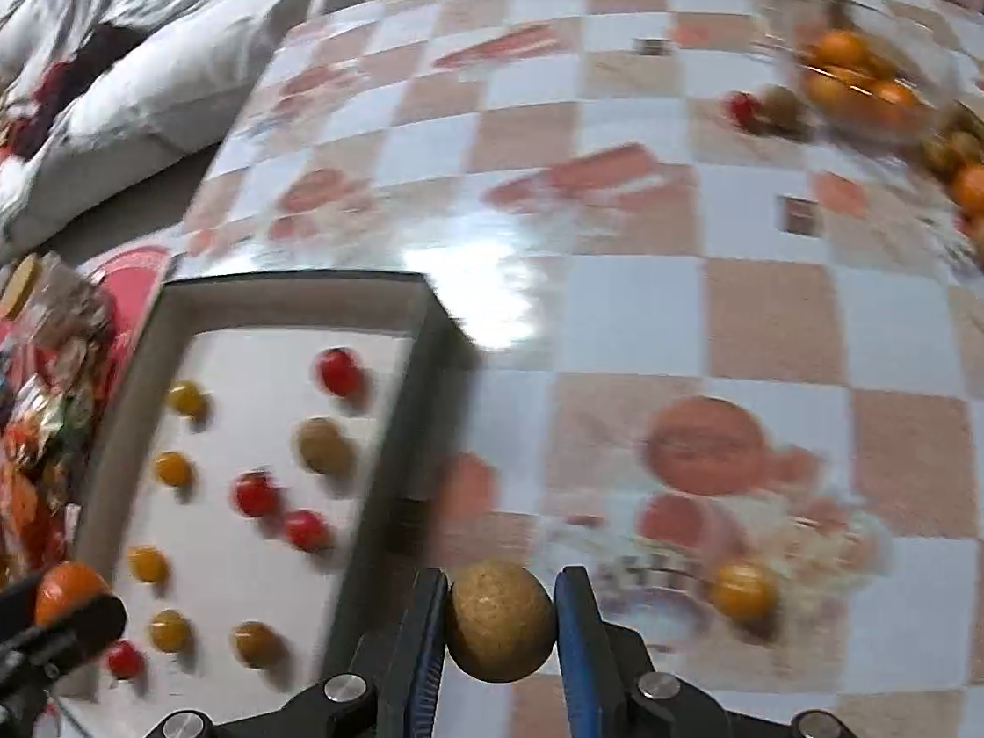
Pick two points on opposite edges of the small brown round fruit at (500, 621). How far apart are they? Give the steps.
Actual span ≈ 2.7 cm
Endpoints: (500, 560), (500, 683)
Span in pixels = 683 - 560 = 123 px
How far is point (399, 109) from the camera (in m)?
0.328
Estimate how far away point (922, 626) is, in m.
0.159
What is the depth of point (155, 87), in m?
0.906
